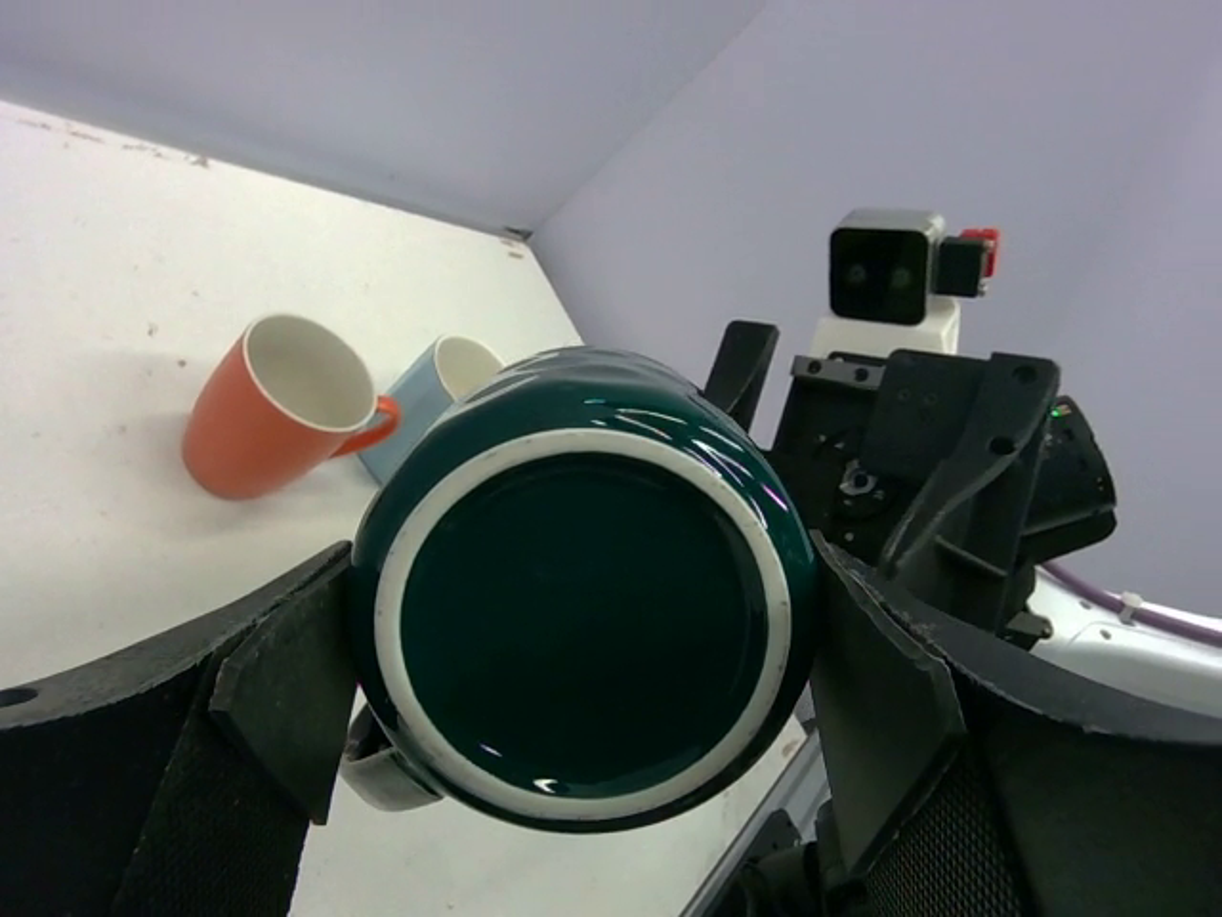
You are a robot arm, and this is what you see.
To grasp the orange mug seen at (264, 428), the gripper must open about 113 millimetres.
From the camera's viewpoint, the farther of the green mug seen at (583, 562) and the orange mug seen at (264, 428) is the orange mug.
A straight line from the green mug seen at (583, 562) to the orange mug seen at (264, 428) would be 342 millimetres long.
